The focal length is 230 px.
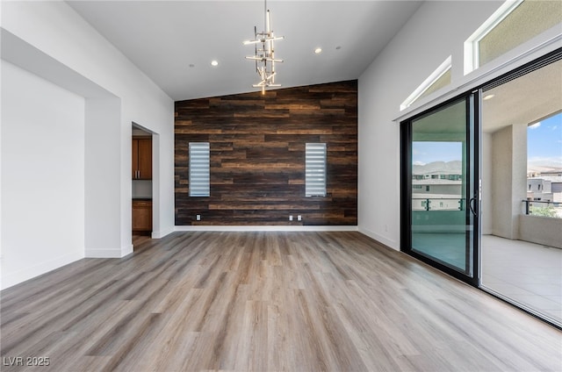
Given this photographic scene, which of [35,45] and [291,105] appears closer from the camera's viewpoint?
[35,45]

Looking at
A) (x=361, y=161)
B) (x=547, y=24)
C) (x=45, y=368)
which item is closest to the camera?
(x=45, y=368)

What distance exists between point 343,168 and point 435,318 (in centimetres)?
421

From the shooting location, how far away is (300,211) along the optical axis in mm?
5887

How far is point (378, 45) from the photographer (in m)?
4.39

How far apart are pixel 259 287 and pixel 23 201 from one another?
123 inches

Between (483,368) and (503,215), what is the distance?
2950 millimetres

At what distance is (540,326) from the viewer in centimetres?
189

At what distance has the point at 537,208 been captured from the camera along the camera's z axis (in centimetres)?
272

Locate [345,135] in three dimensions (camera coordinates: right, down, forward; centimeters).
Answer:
(168, -131, 590)

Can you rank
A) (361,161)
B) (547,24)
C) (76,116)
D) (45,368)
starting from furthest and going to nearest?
(361,161), (76,116), (547,24), (45,368)

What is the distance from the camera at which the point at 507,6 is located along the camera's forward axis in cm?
229

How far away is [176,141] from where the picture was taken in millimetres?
5875

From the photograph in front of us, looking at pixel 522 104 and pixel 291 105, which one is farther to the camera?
pixel 291 105

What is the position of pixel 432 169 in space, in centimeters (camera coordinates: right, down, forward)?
(233, -25, 349)

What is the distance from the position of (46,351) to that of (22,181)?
7.61ft

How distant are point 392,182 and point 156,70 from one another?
504cm

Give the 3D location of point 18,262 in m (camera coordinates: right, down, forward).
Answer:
(-3.18, 0.93, 2.76)

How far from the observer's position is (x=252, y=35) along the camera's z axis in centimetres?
365

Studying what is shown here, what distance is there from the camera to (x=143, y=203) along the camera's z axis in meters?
5.38

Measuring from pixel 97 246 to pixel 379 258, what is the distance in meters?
4.67

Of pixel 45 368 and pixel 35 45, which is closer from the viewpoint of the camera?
pixel 45 368

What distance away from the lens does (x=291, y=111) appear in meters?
5.88
